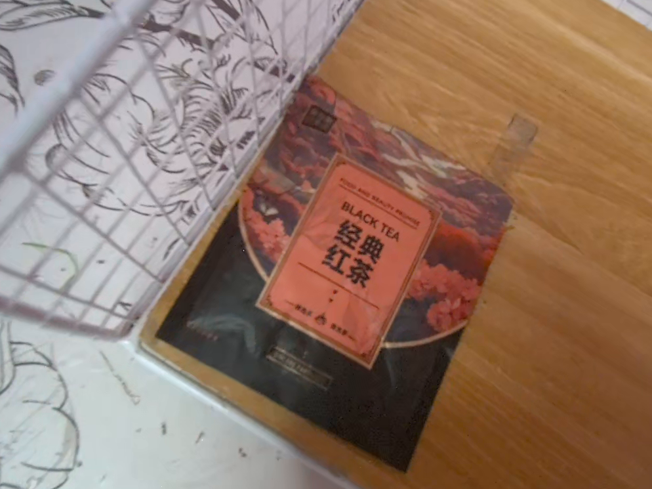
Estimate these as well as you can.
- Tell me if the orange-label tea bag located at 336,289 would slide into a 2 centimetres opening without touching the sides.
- nope
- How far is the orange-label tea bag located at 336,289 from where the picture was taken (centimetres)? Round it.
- Maybe 13 centimetres.
